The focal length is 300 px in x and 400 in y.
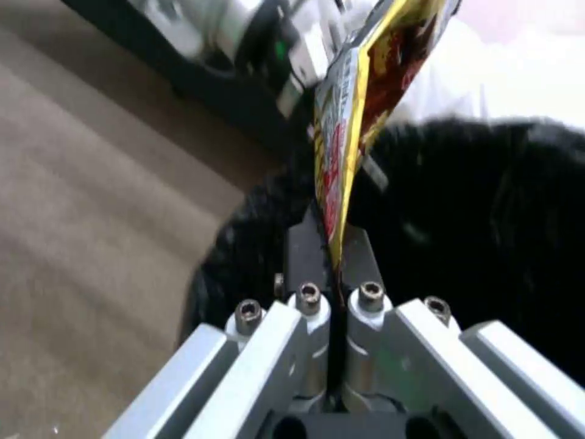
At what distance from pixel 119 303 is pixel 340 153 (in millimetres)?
522

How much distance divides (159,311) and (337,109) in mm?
512

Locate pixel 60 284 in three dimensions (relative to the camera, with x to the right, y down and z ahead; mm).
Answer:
(-379, 79, 482)

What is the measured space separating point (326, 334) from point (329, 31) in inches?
8.89

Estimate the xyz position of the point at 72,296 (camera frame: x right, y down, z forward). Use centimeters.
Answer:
(-35.9, 9.3, 48.0)

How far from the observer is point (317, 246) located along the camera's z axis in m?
0.12

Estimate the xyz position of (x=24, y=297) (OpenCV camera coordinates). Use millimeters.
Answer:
(-407, 88, 448)

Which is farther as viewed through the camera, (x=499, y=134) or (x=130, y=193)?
(x=130, y=193)

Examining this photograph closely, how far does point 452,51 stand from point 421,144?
0.42 meters

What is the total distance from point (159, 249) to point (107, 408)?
255 mm

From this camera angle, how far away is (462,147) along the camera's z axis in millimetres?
239

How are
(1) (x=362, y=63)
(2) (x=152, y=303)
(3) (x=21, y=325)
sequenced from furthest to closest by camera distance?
(2) (x=152, y=303), (3) (x=21, y=325), (1) (x=362, y=63)

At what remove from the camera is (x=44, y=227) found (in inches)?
20.89

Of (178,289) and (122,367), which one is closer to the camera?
(122,367)

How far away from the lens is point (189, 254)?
0.65 meters

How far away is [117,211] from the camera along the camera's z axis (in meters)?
0.62

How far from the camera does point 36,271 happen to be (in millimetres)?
479

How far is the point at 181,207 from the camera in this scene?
2.389 ft

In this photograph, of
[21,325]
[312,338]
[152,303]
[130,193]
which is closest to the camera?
[312,338]

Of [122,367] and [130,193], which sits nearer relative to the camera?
[122,367]

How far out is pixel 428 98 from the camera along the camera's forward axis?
0.58 m

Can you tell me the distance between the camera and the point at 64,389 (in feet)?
1.32

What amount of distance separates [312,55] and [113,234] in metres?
0.52
